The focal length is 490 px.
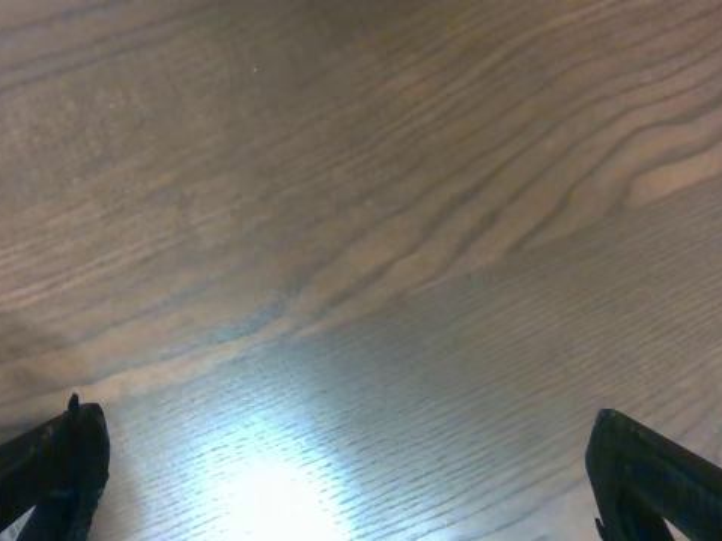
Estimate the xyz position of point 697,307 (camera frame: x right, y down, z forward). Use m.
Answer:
(0.212, 0.023, 0.311)

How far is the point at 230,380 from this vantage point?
0.29 metres

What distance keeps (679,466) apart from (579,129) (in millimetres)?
262

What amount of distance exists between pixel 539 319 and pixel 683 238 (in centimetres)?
10.3

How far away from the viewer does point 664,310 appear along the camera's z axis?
31.0cm

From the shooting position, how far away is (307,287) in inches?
11.47

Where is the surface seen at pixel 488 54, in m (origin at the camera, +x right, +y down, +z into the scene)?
(0.074, -0.127, 0.287)

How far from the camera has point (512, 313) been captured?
30.2cm

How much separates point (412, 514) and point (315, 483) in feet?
0.22

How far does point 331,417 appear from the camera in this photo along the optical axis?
300 mm

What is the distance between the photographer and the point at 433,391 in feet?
0.99

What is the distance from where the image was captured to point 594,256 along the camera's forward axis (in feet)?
0.99

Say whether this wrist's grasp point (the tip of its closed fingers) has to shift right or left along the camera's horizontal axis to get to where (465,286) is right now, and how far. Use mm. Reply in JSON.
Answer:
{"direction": "right", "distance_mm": 66}

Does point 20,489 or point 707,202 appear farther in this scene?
point 707,202

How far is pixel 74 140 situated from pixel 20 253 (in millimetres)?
73

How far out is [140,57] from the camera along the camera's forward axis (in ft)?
0.89

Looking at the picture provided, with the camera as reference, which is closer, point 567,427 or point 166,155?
point 166,155

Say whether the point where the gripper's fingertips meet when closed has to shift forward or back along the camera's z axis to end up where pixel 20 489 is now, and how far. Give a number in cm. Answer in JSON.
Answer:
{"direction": "back", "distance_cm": 2.5}

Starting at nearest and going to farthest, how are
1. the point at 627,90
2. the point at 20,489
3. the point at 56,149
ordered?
1. the point at 20,489
2. the point at 56,149
3. the point at 627,90

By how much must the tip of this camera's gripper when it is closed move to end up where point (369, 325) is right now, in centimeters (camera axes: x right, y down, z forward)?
(0.8, -0.1, 20.1)

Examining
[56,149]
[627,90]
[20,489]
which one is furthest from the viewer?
[627,90]

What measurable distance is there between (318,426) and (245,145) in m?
0.17

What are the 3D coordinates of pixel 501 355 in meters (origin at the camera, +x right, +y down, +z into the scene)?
(0.087, 0.053, 0.304)

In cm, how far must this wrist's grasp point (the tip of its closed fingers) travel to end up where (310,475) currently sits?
22.9

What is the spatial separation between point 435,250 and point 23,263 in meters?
0.24

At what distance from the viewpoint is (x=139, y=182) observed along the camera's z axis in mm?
278

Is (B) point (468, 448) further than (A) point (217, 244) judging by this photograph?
Yes
